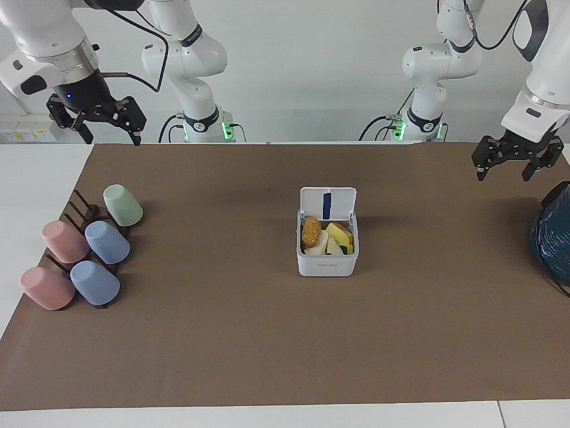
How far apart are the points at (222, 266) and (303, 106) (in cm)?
118.2
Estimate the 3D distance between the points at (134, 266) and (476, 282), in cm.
89.6
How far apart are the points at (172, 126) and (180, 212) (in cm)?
49.8
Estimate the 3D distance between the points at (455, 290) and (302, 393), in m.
0.457
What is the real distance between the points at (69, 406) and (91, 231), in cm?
38.0
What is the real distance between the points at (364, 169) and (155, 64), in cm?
70.8
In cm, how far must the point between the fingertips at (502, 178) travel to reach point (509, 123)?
20.7
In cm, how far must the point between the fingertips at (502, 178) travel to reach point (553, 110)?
20.9
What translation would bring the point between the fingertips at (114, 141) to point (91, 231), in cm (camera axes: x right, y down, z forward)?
-14.7, 18.4, 16.5
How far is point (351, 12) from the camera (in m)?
1.518
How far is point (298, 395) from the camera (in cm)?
78.8
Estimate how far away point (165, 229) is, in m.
1.025
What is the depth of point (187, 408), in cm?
77.2
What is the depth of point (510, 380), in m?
0.817
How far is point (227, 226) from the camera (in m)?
1.040
